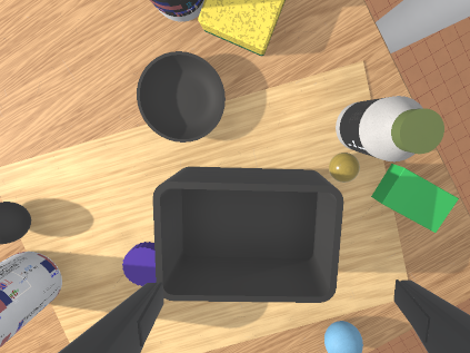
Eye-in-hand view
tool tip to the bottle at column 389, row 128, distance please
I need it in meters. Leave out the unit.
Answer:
0.144
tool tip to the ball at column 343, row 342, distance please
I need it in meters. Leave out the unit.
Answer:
0.241
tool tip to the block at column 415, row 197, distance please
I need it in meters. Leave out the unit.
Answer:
0.225
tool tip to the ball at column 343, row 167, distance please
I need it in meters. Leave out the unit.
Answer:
0.185
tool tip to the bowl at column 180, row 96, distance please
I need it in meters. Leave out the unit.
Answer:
0.232
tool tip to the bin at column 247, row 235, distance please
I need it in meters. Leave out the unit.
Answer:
0.201
